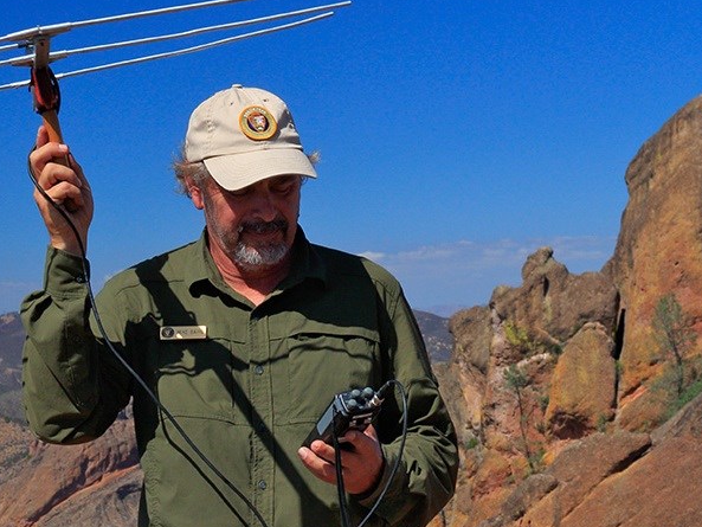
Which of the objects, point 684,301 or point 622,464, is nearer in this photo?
point 622,464

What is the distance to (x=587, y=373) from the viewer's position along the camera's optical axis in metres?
41.9

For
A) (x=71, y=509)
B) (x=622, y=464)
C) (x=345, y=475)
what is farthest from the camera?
(x=71, y=509)

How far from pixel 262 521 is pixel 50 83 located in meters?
1.54

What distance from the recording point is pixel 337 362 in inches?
151

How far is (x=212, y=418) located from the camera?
3757 mm

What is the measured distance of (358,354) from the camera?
3885 mm

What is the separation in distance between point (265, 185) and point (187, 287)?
0.44m

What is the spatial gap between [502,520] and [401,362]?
76.5 feet

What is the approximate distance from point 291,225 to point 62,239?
74cm

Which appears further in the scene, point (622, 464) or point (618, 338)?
point (618, 338)

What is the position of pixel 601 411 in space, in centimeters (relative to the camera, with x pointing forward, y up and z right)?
(4079, -523, 887)

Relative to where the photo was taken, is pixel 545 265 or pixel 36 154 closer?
pixel 36 154

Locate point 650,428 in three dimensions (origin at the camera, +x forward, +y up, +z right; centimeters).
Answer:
(3819, -545, 992)

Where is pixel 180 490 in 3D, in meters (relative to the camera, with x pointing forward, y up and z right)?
(3.73, -0.73, -0.55)

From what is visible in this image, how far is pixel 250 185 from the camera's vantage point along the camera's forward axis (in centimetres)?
373

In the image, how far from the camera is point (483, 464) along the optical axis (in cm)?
4431

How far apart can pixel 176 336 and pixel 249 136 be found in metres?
0.69

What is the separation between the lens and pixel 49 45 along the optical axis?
368 centimetres

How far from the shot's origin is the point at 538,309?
152 feet

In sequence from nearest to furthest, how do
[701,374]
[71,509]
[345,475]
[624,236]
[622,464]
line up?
[345,475], [622,464], [701,374], [624,236], [71,509]

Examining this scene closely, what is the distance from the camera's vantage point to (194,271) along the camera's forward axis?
12.9ft

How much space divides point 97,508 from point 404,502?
7492 centimetres
